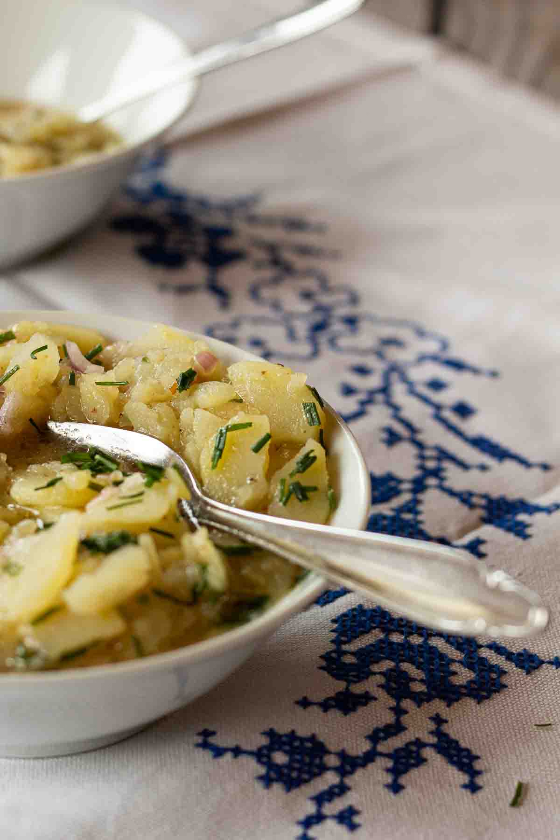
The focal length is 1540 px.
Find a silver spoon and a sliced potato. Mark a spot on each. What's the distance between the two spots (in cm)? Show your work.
Silver spoon: pixel (349, 551), depth ≈ 50.7 cm
Sliced potato: pixel (280, 400), depth ≈ 58.3 cm
Difference across the image ≈ 5.6 cm
Depth difference = 58.3 - 50.7 = 7.6 cm
Distance = sqrt(difference across the image^2 + depth difference^2) = sqrt(5.6^2 + 7.6^2) = 9.4 cm
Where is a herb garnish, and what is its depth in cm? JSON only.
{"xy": [108, 541], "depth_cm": 50.6}
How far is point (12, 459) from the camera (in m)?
0.583
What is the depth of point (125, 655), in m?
0.487
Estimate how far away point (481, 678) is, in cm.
59.0
